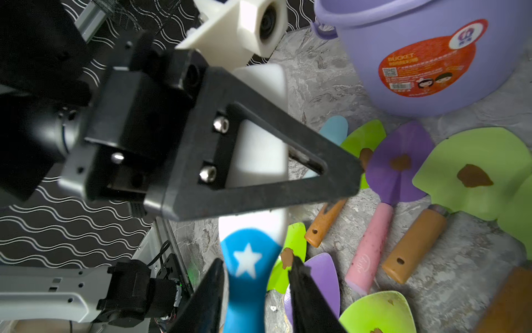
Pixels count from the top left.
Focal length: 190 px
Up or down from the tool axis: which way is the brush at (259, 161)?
Up.
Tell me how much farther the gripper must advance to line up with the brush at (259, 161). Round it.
Approx. 2 centimetres.
